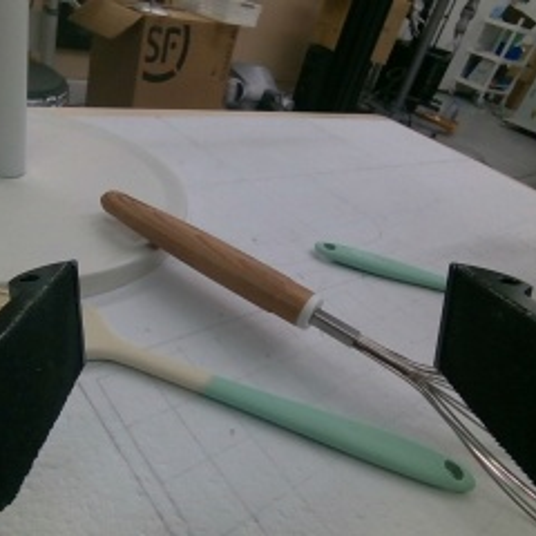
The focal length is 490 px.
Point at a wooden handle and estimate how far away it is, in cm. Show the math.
Location: (240, 273)
Edge pixels: (198, 271), (216, 239)
Apparent size = √((216 - 198)² + (271 - 239)²) = 37 px
Real size ≈ 1.6 cm
Distance from the camera = focal length · real size / apparent size = 490 · 1.6 / 37 = 21.2 cm
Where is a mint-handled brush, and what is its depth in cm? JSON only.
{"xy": [369, 443], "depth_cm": 18.3}
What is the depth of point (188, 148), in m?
0.405
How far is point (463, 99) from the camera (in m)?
4.118
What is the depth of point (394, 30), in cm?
264.8
